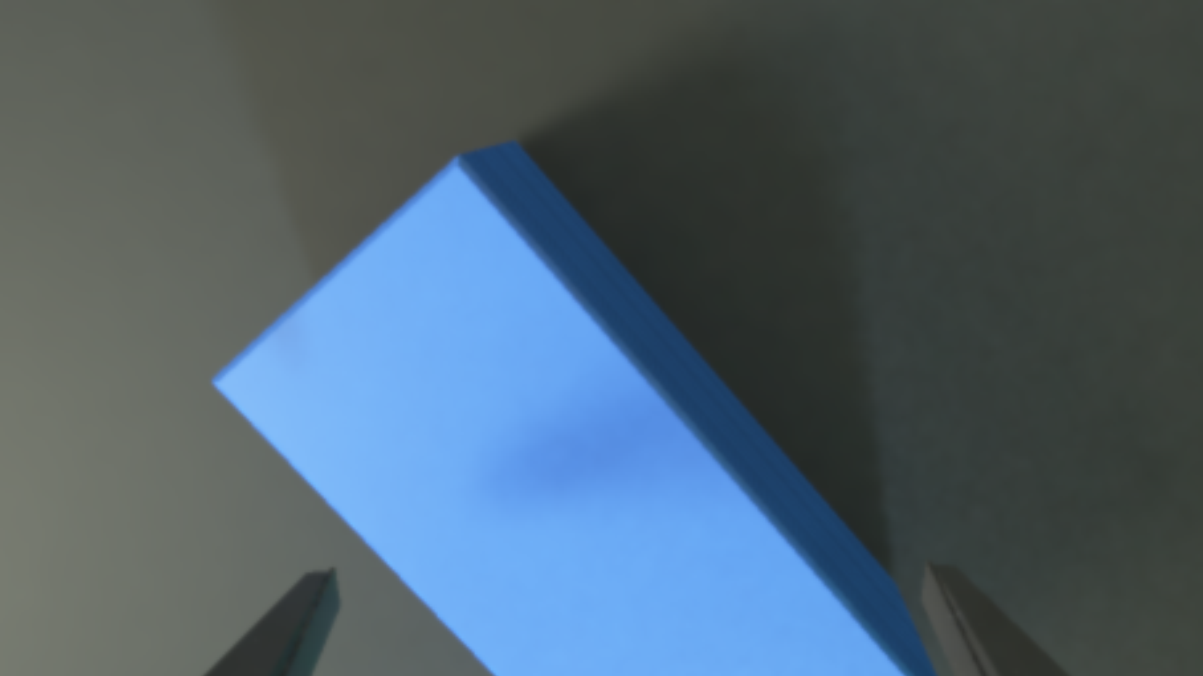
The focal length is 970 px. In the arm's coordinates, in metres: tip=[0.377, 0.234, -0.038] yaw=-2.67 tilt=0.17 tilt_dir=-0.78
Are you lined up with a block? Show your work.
Block: pixel (592, 507)
Going straight down, the gripper lands at: (635, 540)
Offset right in the image ≈ -0.008 m
Offset up in the image ≈ 0.006 m
Image right, in the arm's axes = (cos(yaw), sin(yaw)) = (cos(-2.67), sin(-2.67)) = (-0.891, -0.454)
Image up, in the arm's axes = (-sin(yaw), cos(yaw)) = (0.454, -0.891)
Move = offset right * image right + offset up * image up = -0.008 * (-0.891, -0.454) + 0.006 * (0.454, -0.891) = (0.010, -0.002) m
Goal = tip + move = (0.377, 0.234) + (0.010, -0.002) = (0.387, 0.232) m
Length of the move = sqrt(0.010^2 + (-0.002)^2) = 0.010 m
Lined up (within 0.02 m)? 0.010 < 0.02, so yes
